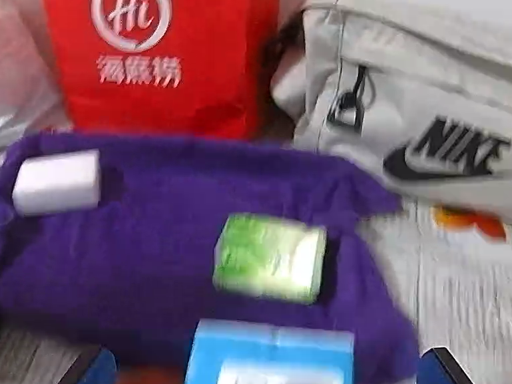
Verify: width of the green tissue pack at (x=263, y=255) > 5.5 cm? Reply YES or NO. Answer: YES
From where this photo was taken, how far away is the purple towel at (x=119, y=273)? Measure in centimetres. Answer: around 31.0 cm
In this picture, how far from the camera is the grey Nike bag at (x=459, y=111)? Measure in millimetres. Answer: around 321 mm
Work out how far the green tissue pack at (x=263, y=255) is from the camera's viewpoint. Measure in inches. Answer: around 11.6 in
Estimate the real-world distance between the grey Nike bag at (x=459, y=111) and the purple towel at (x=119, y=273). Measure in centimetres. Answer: around 31.9 cm
